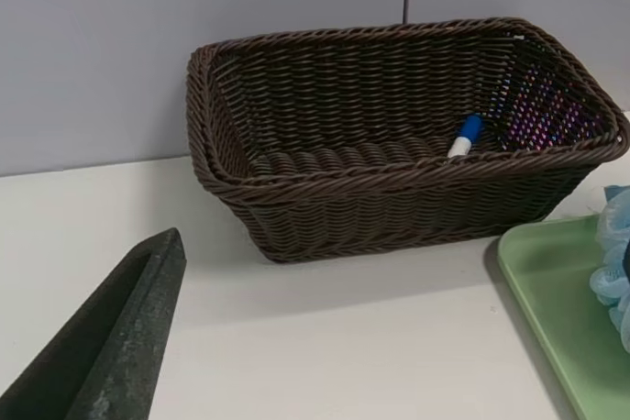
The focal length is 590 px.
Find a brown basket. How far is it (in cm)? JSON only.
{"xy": [330, 109], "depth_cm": 52.5}
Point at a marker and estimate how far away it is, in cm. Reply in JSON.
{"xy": [472, 123], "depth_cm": 53.8}
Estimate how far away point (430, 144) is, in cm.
54.4
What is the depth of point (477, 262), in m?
0.446
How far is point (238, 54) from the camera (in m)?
0.483
